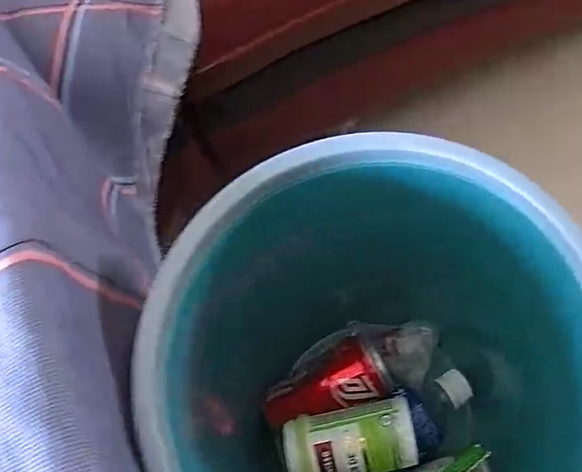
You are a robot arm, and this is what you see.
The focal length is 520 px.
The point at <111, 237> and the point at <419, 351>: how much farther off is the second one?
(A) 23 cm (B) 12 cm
B
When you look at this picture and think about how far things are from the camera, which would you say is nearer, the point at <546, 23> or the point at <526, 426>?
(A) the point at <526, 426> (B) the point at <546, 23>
A
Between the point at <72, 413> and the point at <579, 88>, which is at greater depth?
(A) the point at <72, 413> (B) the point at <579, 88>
B
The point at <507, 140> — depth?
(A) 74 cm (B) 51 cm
A
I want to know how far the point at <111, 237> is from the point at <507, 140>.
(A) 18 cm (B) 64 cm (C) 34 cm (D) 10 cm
B
